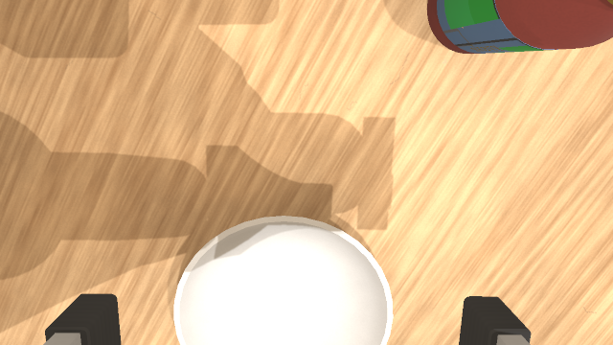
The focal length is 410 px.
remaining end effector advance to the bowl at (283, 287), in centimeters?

11.5 cm.

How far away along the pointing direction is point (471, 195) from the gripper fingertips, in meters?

0.117 m ahead.

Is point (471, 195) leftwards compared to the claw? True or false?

False

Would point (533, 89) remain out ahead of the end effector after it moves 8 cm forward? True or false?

True

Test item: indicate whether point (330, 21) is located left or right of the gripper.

Right.

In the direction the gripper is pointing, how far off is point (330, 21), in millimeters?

That'd be 114 mm.

